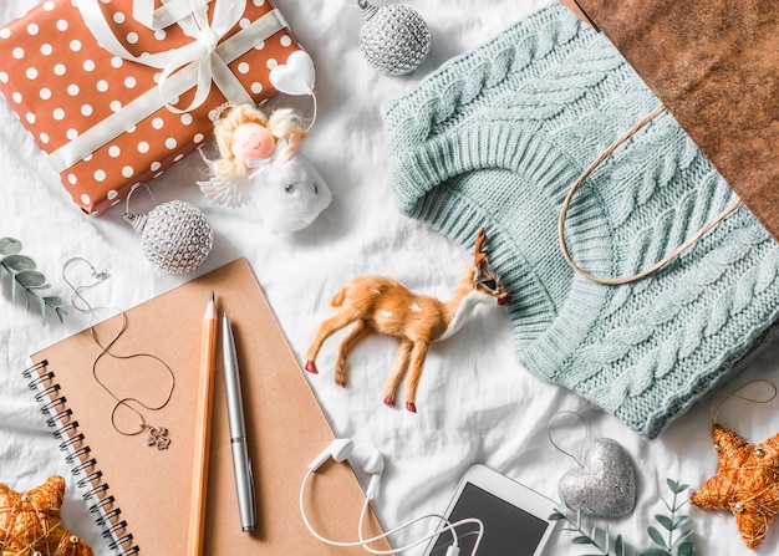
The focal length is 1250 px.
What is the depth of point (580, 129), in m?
0.763
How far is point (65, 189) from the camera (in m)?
0.811
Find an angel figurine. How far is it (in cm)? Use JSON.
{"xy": [265, 168], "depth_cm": 77.8}
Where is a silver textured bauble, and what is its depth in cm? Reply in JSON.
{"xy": [173, 235], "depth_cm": 77.3}
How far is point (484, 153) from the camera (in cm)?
77.6
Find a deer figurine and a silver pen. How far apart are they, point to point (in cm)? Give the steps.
Deer figurine: pixel (405, 320), depth ≈ 78.1 cm
Silver pen: pixel (237, 428), depth ≈ 78.9 cm
Difference across the image ≈ 12.7 cm
Depth difference = 78.9 - 78.1 = 0.8 cm
Total distance = sqrt(difference across the image^2 + depth difference^2) = sqrt(12.7^2 + 0.8^2) = 12.7 cm
